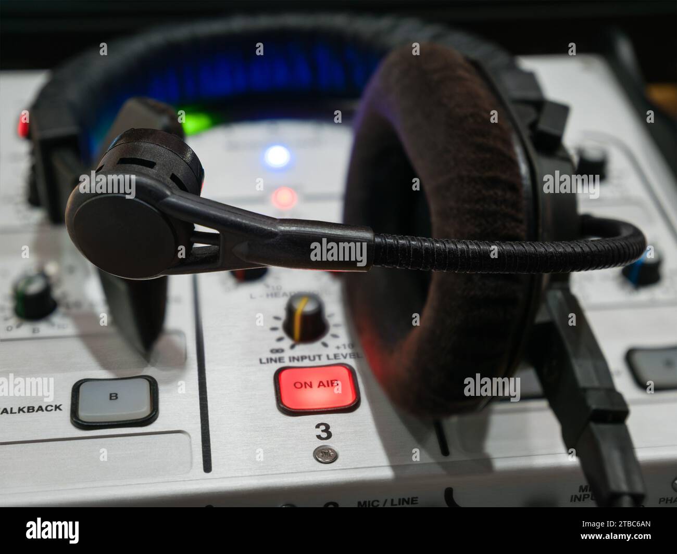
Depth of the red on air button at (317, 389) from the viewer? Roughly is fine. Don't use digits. three hundred seven millimetres
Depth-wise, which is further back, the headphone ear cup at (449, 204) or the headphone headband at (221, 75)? the headphone headband
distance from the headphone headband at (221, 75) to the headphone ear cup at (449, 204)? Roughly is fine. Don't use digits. one hundred fifty-one millimetres
